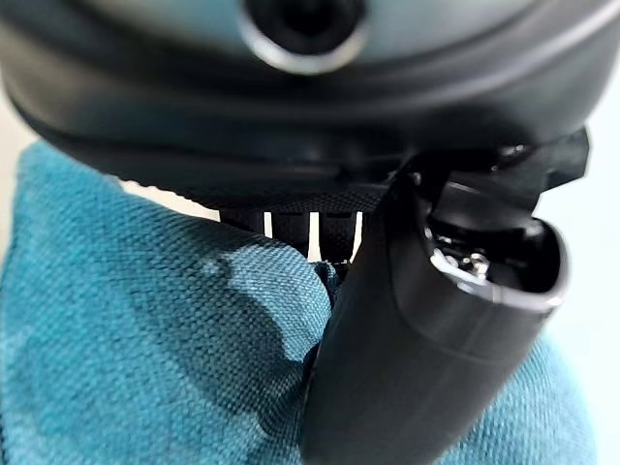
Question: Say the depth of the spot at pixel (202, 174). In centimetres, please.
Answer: 7.2

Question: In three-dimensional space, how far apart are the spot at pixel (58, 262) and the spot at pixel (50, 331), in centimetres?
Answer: 2.0

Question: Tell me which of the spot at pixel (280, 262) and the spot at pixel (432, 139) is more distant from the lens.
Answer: spot at pixel (280, 262)

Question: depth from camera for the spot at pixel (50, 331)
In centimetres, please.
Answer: 7.7

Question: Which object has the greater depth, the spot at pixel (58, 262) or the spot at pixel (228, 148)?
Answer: spot at pixel (58, 262)

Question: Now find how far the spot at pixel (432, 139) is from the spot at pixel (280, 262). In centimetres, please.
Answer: 4.9

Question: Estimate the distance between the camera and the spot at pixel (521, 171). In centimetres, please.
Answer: 6.8

